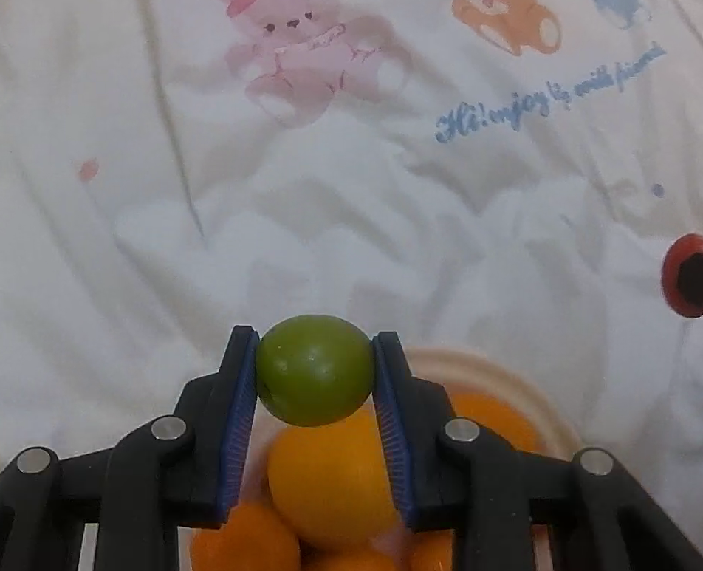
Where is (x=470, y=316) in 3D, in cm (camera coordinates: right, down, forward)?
(6.4, 1.8, 24.1)

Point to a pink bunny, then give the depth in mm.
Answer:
[296,43], 257 mm

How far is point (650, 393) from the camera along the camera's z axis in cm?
23.5

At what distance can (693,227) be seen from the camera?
285mm

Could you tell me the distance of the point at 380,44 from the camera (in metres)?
0.27

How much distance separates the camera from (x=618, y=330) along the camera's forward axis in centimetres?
24.8

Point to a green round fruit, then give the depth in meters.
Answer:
(314, 380), 0.108 meters

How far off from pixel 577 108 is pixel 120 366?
336 mm

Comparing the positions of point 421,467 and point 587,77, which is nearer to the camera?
point 421,467

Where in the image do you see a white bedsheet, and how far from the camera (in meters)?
(89, 87), 0.209 meters

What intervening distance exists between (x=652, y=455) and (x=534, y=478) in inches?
9.02

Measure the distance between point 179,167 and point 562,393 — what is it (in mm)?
241

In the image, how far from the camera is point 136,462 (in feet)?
0.23

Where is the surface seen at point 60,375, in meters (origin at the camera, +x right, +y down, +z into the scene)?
(-0.131, 0.046, 0.176)

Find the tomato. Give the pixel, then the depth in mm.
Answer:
[672, 276], 145 mm

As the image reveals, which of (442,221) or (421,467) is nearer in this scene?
(421,467)

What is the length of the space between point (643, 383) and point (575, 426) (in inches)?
2.42

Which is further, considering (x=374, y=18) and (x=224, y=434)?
(x=374, y=18)

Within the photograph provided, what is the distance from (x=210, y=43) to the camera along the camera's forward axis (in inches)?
9.37

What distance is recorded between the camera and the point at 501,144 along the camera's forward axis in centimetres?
26.6

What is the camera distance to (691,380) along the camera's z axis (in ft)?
0.82
